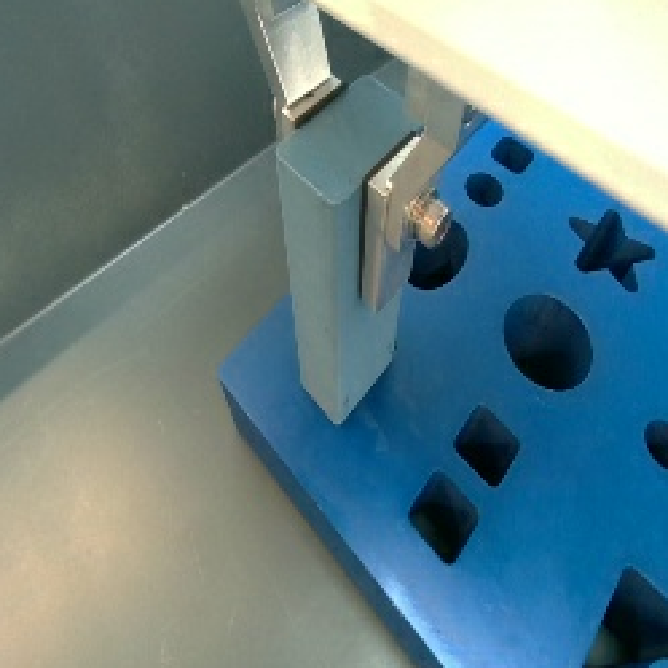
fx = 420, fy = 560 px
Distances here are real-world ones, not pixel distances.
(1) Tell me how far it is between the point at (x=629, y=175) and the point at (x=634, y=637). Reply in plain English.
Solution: Best guess: 0.192 m.
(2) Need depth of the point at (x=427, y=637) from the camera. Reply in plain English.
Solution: Around 0.155 m.
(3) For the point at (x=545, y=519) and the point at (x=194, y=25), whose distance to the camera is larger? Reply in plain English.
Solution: Probably the point at (x=194, y=25).
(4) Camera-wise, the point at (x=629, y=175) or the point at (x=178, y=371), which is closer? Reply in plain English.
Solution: Closer: the point at (x=629, y=175)
